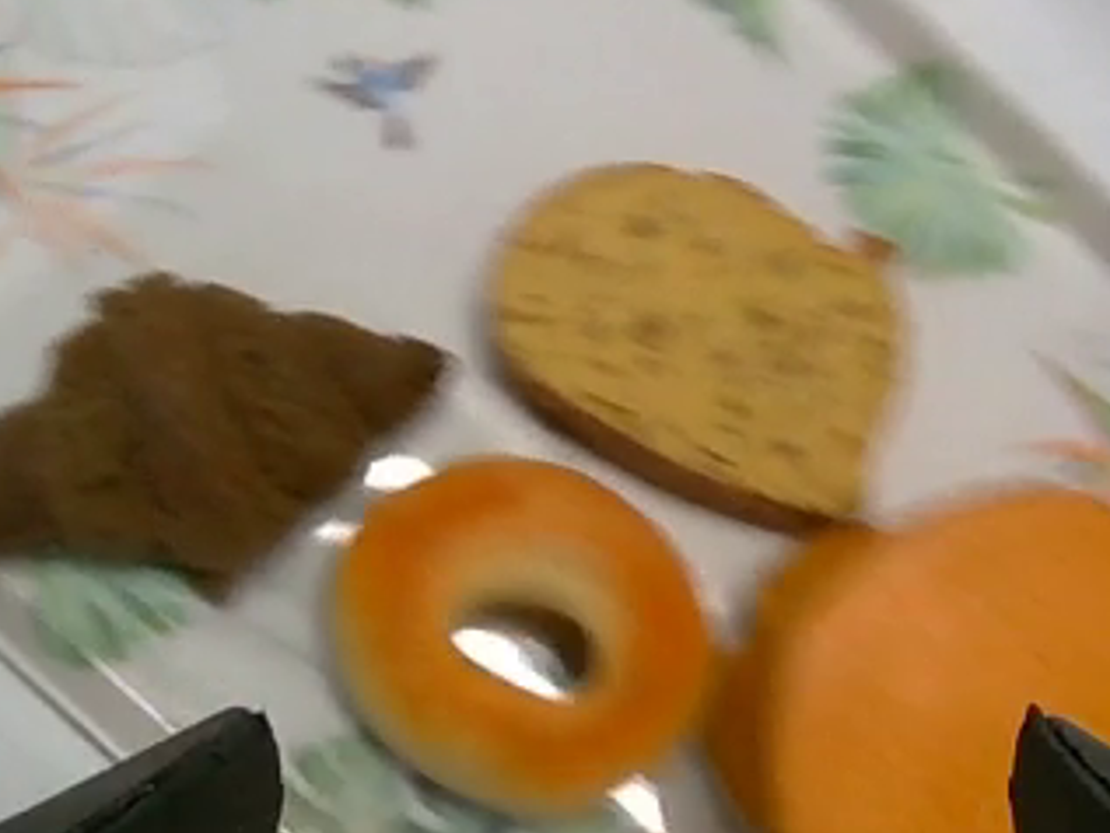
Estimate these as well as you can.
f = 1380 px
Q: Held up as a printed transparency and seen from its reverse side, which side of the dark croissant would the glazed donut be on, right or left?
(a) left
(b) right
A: a
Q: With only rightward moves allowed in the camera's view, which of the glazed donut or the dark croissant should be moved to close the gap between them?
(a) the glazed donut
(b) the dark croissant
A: b
